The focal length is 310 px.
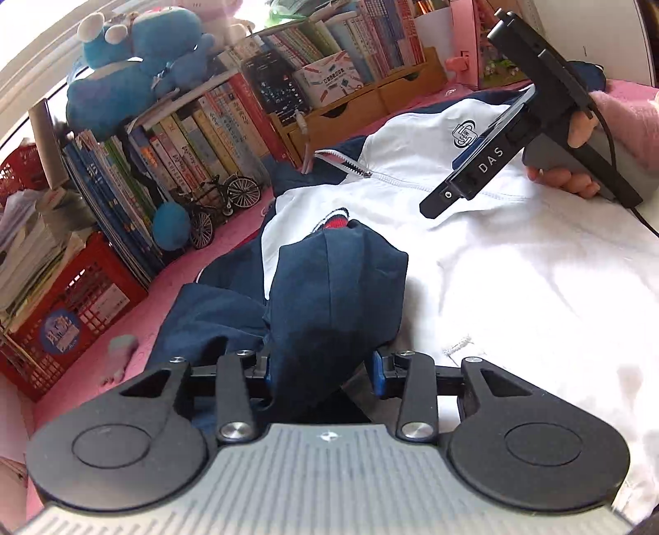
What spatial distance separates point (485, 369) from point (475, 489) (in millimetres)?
54

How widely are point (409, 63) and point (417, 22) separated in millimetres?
131

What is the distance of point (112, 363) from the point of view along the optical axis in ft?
0.979

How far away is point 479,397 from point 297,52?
666 mm

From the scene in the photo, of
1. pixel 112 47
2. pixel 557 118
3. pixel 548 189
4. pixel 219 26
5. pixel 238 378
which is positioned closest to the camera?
pixel 238 378

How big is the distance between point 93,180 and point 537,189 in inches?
22.01

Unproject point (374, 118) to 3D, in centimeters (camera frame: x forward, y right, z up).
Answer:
(57.6, 9.3, 30.6)

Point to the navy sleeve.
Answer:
(330, 288)

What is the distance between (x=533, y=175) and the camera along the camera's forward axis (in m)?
0.203

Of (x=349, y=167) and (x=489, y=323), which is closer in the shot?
(x=489, y=323)

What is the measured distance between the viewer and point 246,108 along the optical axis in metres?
0.481

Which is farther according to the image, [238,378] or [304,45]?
[304,45]

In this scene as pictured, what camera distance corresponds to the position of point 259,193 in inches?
20.33

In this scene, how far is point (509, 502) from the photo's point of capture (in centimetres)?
3.5

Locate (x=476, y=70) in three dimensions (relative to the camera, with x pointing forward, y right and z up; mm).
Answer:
(499, 312, 416)

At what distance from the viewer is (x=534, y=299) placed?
0.143 m

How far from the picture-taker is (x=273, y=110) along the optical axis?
502mm

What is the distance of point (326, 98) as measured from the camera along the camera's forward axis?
0.524 metres
